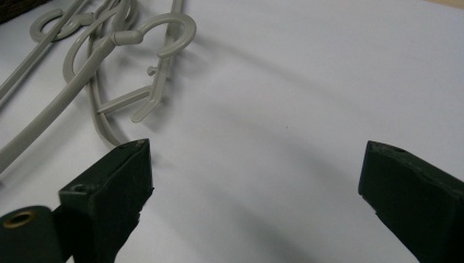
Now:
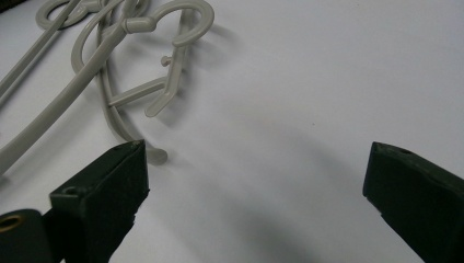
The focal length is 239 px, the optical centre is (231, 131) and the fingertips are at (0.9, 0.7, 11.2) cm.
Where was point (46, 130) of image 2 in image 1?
[38, 136]
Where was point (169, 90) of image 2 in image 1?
[153, 97]
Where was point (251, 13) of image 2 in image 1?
[232, 25]
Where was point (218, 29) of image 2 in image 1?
[201, 40]
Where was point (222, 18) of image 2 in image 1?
[205, 29]
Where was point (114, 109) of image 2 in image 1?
[103, 115]
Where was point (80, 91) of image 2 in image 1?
[72, 99]
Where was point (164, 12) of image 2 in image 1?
[151, 26]
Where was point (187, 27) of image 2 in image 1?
[172, 39]
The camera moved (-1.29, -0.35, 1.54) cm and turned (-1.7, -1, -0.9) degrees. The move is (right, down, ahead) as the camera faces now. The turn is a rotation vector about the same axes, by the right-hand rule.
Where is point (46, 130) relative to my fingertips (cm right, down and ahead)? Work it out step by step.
In image 1: (38, 136)
Lens distortion: small
With the camera's turn undone = (38, 136) rotated by (1.7, 1, 0.9) degrees = (45, 126)
Parallax in y = 126 - 130 = -4 px, too small to triangulate
Estimated depth ≈ 17.8 cm
Right of the camera ≈ -14.0 cm
Down from the camera ≈ 0.0 cm
Offset = (right, down, depth) - fingertips = (-14.0, 0.0, 17.8) - (0.9, 0.7, 11.2) = (-14.9, -0.7, 6.6) cm
Would closing now pinch that exact spot? no
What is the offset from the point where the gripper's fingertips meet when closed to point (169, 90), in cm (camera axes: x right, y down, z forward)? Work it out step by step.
In image 1: (153, 97)
Lens distortion: small
With the camera's turn undone = (153, 97) rotated by (1.7, 1, 0.9) degrees = (158, 89)
Parallax in x = 158 - 169 = -11 px
Pixels from centre = 158 - 231 = -73 px
Depth = (focal length · move right - pixels from centre · move ahead) / parallax = (239 · (-1.29) - (-73) · 1.54) / (-11) = (-308.31 - (-112.42)) / (-11) = -195.89 / (-11) = 17.8 cm
Right of the camera = (x - centre x) · depth / focal length = (169 - 231) · 17.8 / 239 = -4.6 cm
Down from the camera = (y - centre y) · depth / focal length = (90 - 131) · 17.8 / 239 = -3.1 cm
Offset = (right, down, depth) - fingertips = (-4.6, -3.1, 17.8) - (0.9, 0.7, 11.2) = (-5.5, -3.8, 6.6) cm
Would closing now pinch that exact spot? no
